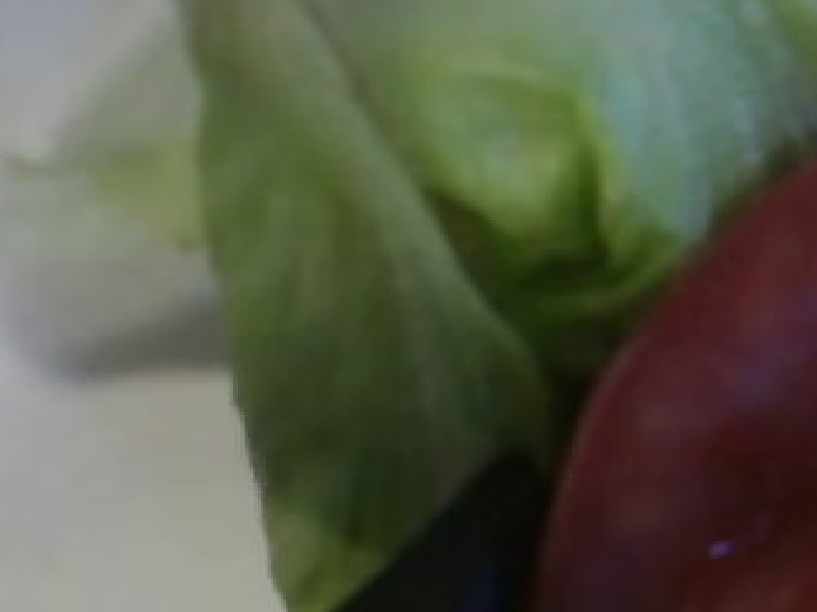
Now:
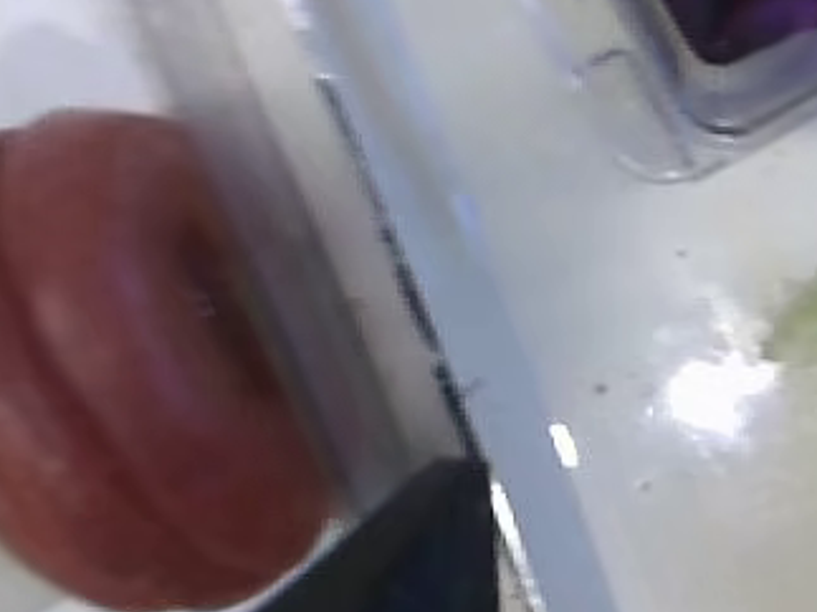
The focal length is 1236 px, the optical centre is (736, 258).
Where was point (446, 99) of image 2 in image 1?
out of view
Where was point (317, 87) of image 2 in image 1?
out of view
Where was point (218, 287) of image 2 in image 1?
out of view
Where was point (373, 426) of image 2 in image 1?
out of view
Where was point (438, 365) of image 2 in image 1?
out of view
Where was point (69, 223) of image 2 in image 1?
out of view
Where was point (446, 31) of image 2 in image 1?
out of view
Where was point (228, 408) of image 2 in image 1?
out of view
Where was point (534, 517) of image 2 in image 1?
out of view
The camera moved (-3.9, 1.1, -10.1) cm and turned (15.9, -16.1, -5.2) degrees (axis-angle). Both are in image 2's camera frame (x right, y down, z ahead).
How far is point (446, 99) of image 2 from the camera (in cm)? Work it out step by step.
Match in image 1: out of view, so can't triangulate
Estimated depth: about 21.7 cm
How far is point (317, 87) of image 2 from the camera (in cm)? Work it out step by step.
Match in image 1: out of view, so can't triangulate
Estimated depth: about 21.6 cm
